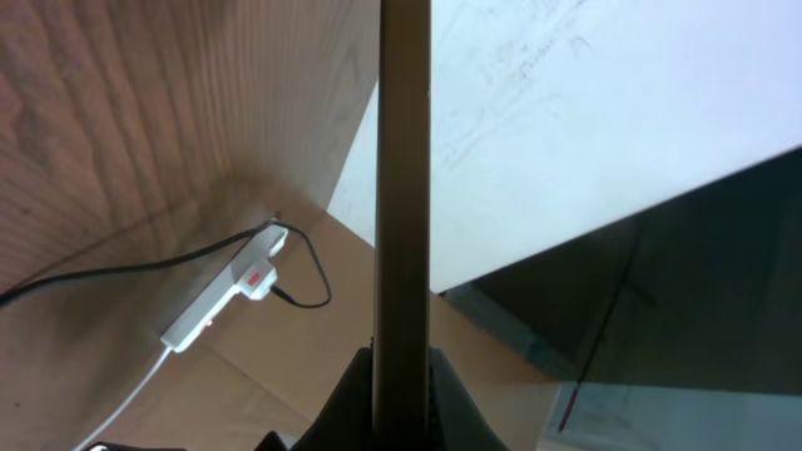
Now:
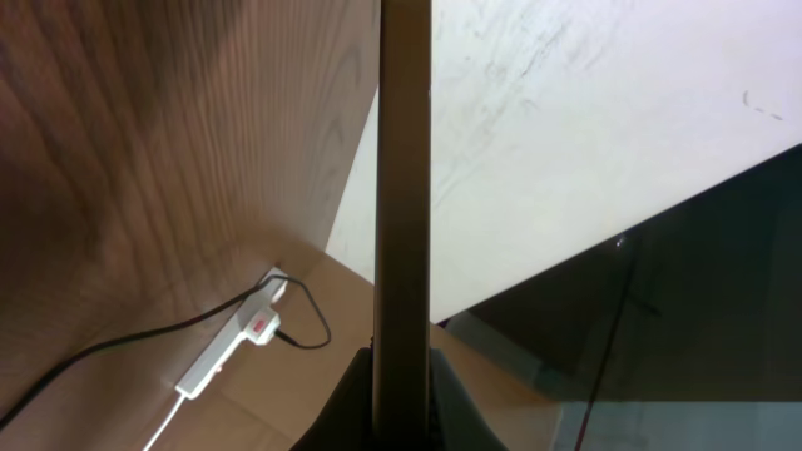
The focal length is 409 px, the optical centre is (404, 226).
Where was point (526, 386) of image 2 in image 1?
[525, 363]
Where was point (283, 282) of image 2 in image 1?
[283, 233]
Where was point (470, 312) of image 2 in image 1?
[473, 284]
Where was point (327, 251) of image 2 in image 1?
[330, 210]
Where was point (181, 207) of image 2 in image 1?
[161, 111]
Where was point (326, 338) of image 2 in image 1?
[326, 298]
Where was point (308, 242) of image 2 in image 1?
[311, 198]
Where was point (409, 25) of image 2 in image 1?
on the gripper
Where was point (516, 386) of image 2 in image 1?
[515, 362]
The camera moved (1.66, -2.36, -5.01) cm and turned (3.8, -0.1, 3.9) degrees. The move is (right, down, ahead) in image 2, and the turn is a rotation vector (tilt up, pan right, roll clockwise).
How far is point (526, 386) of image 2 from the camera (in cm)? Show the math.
Match in image 1: (525, 363)
Lens distortion: small
Corrected for the turn = (525, 363) rotated by (-3.8, 0.1, -3.9) degrees = (539, 385)
Disparity in x = 539 - 526 = 13 px
Pixels from centre = 539 - 404 = 135 px
Depth = (focal length · move right - pixels from centre · move ahead) / disparity = (409 · 1.66 - 135 · (-5.01)) / 13 = (678.94 - (-676.35)) / 13 = 1355.29 / 13 = 104.3 cm
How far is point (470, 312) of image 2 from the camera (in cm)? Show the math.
Match in image 1: (473, 284)
Lens distortion: small
Corrected for the turn = (473, 284) rotated by (-3.8, 0.1, -3.9) degrees = (479, 307)
Disparity in x = 479 - 470 = 9 px, too small to triangulate
Depth by eye ≈ 110.4 cm
